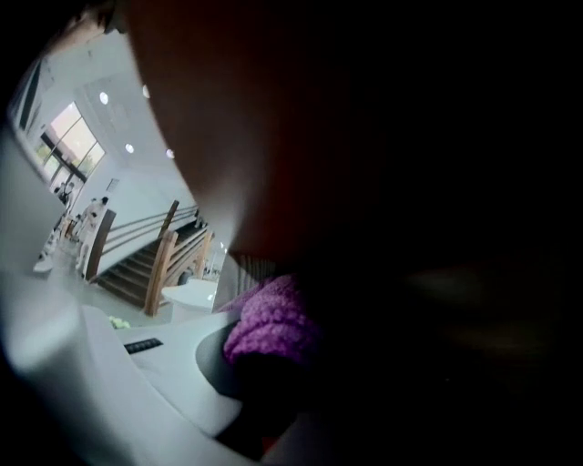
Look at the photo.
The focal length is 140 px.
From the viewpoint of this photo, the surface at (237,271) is 10.1 centimeters away.
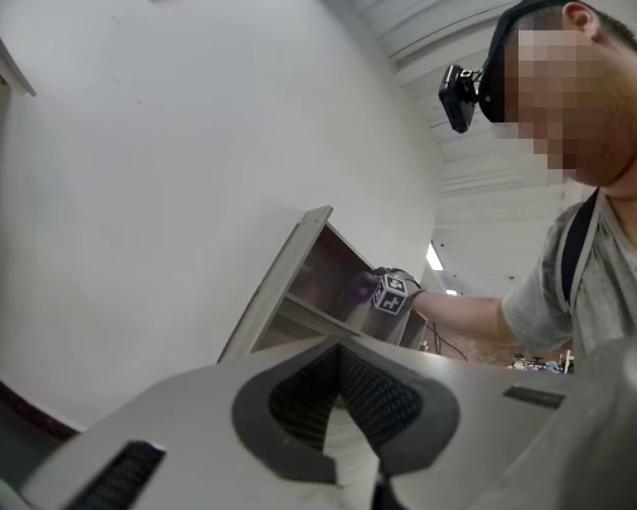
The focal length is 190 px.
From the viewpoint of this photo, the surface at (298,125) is 57.6 centimeters away.
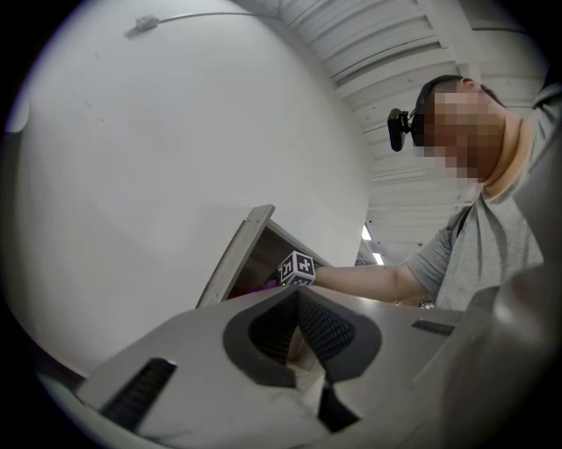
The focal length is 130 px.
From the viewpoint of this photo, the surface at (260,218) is 33.6 centimeters away.
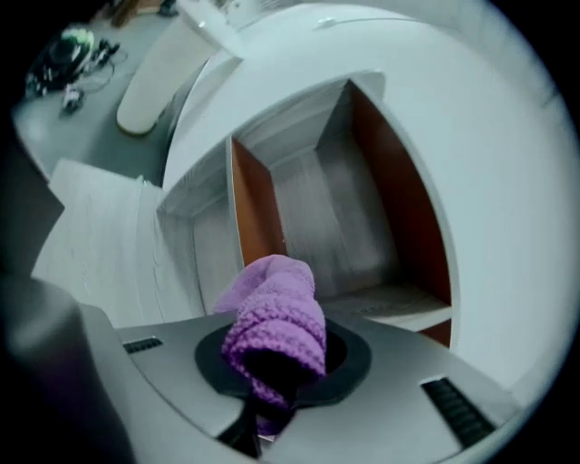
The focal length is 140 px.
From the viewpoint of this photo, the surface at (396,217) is 17.9 centimeters away.
